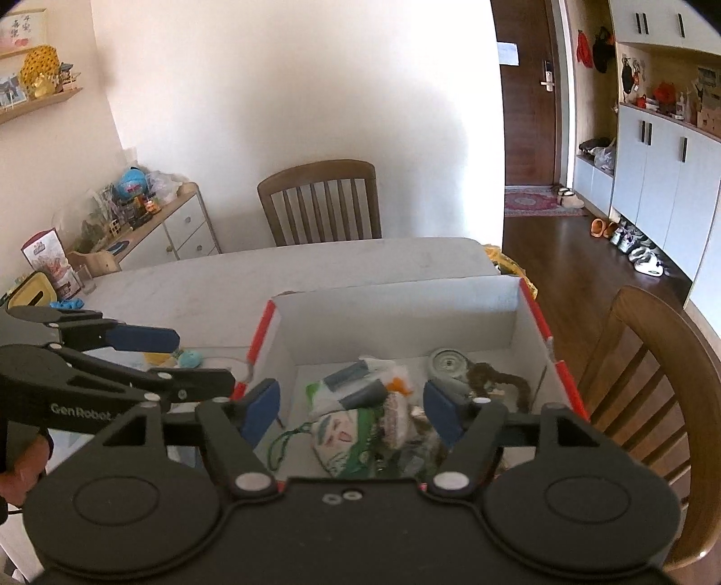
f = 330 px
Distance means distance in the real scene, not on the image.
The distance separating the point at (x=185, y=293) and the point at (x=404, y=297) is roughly 19.4 inches.
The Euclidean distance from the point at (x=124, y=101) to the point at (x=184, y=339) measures 51.9 inches.
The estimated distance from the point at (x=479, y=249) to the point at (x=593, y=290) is 57.1 inches.
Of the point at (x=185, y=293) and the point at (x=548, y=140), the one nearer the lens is the point at (x=185, y=293).
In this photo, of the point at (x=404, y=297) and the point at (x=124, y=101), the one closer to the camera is the point at (x=404, y=297).
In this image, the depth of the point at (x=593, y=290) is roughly 59.9 inches.
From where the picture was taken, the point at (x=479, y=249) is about 22.9 inches away.
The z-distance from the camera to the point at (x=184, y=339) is 20.3 inches.
